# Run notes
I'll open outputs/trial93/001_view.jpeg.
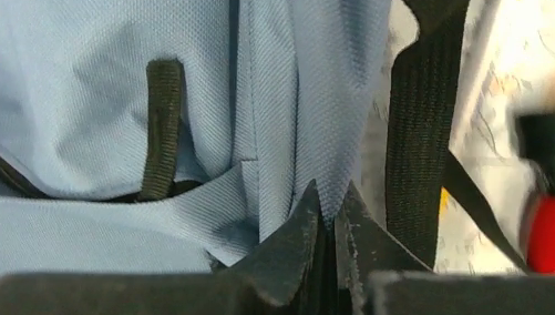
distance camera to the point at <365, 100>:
13 cm
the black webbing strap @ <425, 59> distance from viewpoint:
16 cm
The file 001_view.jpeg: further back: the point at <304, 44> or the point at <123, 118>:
the point at <123, 118>
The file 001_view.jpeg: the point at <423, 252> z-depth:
18 cm
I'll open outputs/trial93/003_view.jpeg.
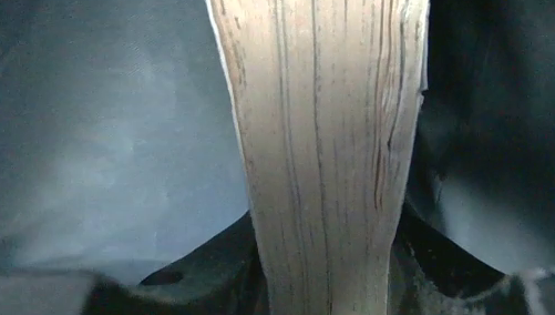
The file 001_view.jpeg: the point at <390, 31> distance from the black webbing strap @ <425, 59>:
9 cm
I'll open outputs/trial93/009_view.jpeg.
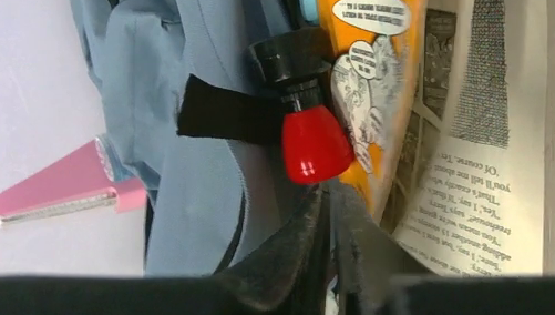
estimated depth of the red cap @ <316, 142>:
24 cm
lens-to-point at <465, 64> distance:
18 cm
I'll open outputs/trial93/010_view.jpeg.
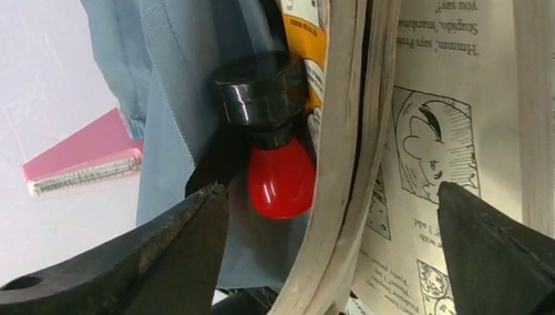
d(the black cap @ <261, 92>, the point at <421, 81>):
7 cm
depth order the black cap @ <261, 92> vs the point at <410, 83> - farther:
the black cap @ <261, 92>
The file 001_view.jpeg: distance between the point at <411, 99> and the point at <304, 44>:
5 cm
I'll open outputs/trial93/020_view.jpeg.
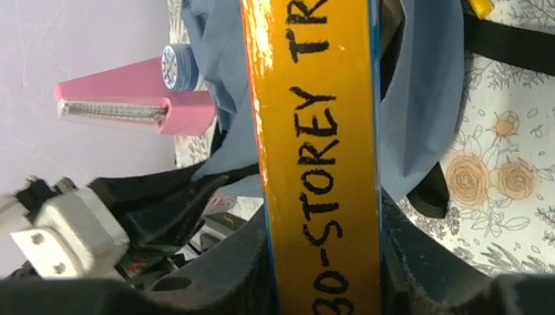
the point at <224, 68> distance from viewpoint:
48 cm
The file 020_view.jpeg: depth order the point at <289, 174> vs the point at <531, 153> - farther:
the point at <531, 153>
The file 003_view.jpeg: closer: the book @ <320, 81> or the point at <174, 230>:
the book @ <320, 81>
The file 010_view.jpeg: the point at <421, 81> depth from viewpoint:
16 cm
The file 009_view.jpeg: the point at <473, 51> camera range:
18 cm
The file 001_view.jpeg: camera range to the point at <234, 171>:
21 cm
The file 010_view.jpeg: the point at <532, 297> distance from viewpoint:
7 cm
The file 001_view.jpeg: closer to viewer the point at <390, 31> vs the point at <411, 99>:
the point at <411, 99>
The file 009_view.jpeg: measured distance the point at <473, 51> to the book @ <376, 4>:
5 cm
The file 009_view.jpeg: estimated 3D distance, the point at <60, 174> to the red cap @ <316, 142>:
51 cm
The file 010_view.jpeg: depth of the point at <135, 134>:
61 cm
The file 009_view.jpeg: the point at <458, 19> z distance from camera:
18 cm
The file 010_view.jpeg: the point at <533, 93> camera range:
13 cm
